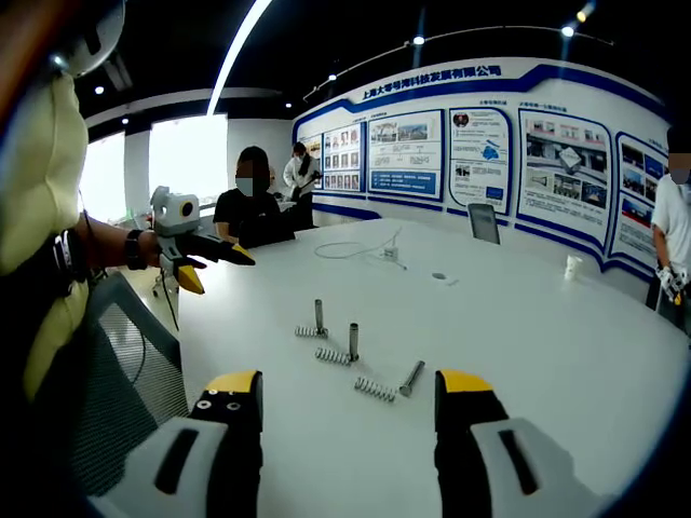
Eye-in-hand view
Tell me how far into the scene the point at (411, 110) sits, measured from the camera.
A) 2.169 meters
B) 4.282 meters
A)

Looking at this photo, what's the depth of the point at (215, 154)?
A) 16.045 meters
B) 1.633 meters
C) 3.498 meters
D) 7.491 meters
C)

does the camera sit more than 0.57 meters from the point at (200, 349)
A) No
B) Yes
A)

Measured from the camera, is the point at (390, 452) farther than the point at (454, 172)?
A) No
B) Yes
A)

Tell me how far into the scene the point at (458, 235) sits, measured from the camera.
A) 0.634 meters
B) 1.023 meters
B)

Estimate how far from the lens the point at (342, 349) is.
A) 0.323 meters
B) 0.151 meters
A)

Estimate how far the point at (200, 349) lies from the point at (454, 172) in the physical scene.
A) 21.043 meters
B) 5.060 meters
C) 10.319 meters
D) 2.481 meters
D)

